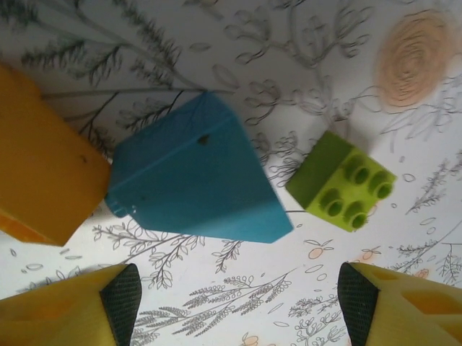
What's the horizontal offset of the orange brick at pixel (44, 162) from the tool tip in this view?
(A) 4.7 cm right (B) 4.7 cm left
B
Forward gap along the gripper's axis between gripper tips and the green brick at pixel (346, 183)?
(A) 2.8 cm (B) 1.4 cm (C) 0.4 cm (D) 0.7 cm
A
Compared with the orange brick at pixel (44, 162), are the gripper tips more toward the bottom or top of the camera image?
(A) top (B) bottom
B
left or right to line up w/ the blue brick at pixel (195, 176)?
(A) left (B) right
A
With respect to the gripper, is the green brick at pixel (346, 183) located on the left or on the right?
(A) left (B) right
B
